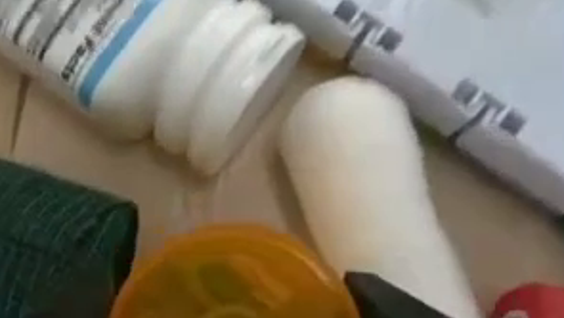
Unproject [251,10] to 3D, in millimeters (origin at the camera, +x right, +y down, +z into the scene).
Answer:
(-7, -32, 136)

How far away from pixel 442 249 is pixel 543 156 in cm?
3.0

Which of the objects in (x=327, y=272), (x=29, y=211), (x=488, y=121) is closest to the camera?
(x=327, y=272)

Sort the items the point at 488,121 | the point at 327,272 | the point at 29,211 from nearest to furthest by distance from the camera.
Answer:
the point at 327,272 < the point at 29,211 < the point at 488,121

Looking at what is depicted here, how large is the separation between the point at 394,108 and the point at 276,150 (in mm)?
33

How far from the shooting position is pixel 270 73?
13.4 cm

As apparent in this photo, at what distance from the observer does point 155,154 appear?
0.530 ft

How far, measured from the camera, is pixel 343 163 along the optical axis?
5.57 inches

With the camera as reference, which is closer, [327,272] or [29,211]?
[327,272]

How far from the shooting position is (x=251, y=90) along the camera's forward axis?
0.131 meters

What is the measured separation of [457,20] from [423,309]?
8.0 cm

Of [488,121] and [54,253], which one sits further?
[488,121]

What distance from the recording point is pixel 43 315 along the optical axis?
3.13 inches

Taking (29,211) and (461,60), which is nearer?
(29,211)

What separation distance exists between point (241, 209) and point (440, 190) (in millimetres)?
49

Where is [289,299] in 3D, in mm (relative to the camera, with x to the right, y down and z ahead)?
(1, 21, 95)

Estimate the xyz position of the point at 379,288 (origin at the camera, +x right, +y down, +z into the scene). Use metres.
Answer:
(0.015, 0.020, 0.100)

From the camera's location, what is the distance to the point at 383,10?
0.487 ft

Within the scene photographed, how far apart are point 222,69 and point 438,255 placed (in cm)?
6.1

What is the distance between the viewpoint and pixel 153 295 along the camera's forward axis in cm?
9.1

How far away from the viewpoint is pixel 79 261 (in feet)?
0.378

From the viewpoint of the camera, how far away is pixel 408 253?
13.9cm

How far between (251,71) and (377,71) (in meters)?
0.034
